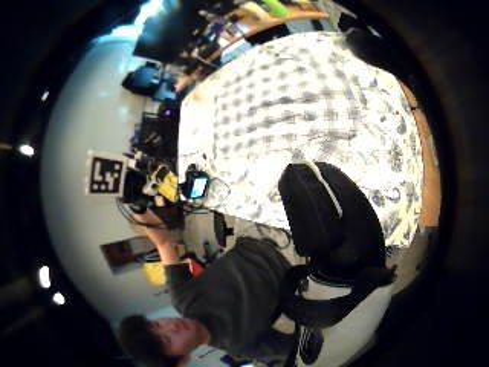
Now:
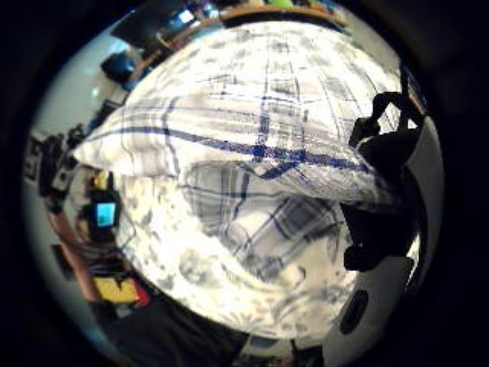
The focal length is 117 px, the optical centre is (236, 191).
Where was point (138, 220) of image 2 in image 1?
[234, 181]
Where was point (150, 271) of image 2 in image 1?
[242, 211]
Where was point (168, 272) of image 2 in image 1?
[259, 203]
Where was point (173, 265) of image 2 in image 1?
[264, 193]
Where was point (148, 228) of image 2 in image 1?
[245, 181]
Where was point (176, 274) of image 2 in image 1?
[264, 202]
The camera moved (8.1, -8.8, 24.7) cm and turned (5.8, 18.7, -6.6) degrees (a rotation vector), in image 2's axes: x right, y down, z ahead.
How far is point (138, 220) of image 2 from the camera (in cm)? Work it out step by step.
In image 1: (234, 181)
Lens distortion: too large to triangulate
Depth ≈ 24.0 cm
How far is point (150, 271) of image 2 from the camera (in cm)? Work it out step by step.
In image 1: (242, 211)
Lens distortion: too large to triangulate
Depth ≈ 21.8 cm
